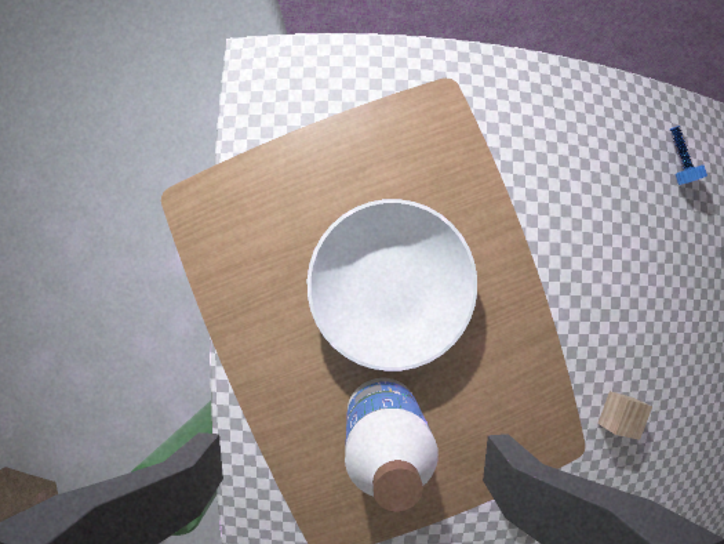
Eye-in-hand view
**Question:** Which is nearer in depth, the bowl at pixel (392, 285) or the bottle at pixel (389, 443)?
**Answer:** the bottle

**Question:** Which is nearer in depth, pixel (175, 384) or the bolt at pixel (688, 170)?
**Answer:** the bolt at pixel (688, 170)

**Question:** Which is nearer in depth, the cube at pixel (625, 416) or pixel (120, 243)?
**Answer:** the cube at pixel (625, 416)

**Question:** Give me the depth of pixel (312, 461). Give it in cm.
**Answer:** 38.8 centimeters

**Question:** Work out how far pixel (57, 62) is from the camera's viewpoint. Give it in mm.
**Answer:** 994 millimeters

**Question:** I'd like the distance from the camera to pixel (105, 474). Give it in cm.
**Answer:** 99.2 centimeters

